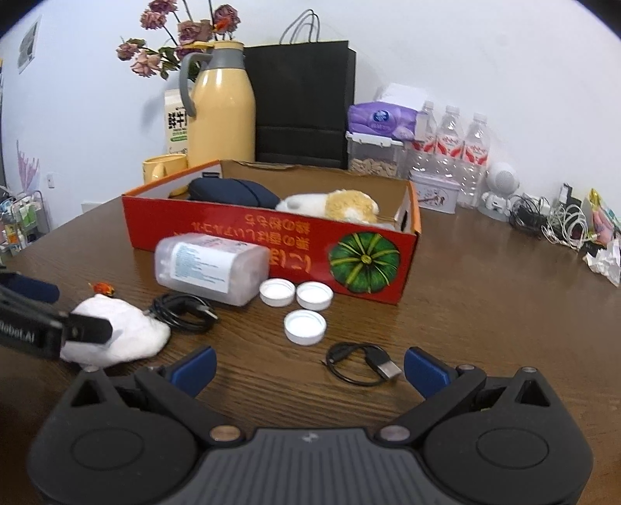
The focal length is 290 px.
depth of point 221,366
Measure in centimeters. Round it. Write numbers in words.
Eighteen centimetres.
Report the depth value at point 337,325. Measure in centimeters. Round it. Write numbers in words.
Twenty-three centimetres.
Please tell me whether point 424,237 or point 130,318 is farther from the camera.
Point 424,237.
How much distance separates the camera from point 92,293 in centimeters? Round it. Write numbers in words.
Twenty-four centimetres.
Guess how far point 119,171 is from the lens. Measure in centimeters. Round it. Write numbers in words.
Eighty-eight centimetres.
